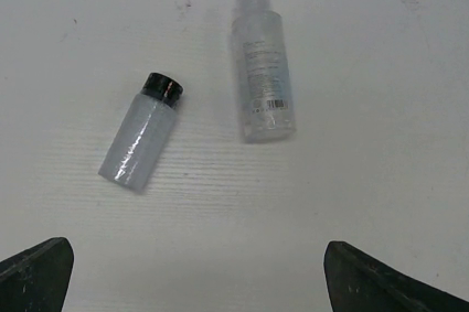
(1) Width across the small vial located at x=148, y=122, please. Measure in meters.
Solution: Maybe 0.04 m.
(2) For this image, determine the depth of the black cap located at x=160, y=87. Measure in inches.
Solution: 13 in from the camera.
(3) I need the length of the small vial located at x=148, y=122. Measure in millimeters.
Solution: Around 88 mm long.
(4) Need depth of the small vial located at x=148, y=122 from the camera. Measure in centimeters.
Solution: Depth: 32 cm.
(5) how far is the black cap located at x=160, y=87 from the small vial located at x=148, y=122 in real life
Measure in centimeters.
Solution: ~3 cm
